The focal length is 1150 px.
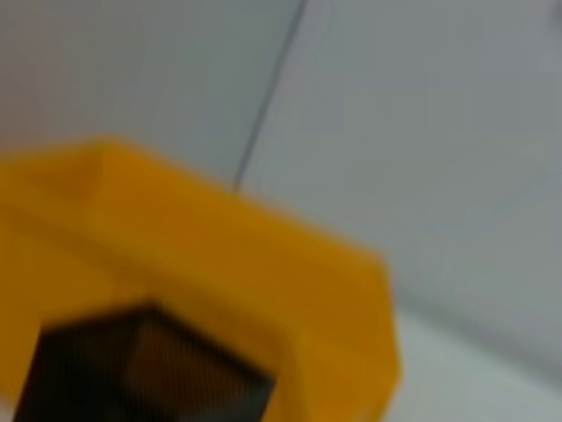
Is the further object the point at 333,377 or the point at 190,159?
the point at 190,159

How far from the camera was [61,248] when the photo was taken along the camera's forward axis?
54.6 centimetres

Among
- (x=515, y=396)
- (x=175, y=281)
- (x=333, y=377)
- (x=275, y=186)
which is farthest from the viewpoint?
(x=275, y=186)

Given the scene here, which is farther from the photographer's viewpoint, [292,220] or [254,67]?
[254,67]

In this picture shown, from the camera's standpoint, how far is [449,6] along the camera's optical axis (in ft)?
2.93

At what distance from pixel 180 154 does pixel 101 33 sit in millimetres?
190

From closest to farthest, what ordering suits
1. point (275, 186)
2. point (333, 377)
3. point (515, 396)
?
point (333, 377) < point (515, 396) < point (275, 186)

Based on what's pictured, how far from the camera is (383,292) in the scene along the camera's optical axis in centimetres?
63.0

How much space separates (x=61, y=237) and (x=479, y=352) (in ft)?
1.50

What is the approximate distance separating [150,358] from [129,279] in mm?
49

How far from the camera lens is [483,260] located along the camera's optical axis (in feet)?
3.02

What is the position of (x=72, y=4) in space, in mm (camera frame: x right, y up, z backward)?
(-116, 115, -638)

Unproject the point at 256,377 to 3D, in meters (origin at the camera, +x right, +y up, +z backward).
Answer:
(-0.010, -0.070, -0.479)

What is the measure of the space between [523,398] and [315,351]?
26.6 centimetres

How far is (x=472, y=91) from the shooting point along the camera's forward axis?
0.90 m

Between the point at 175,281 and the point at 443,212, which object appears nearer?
the point at 175,281

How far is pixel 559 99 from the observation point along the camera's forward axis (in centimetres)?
87.7

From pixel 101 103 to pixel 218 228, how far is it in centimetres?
12.3

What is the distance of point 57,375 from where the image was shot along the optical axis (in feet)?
1.44

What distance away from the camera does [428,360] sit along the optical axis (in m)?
0.86

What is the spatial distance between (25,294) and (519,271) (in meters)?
0.47

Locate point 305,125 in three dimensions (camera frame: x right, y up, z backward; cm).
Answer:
(2.0, 7.0, -95.3)

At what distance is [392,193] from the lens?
0.94m
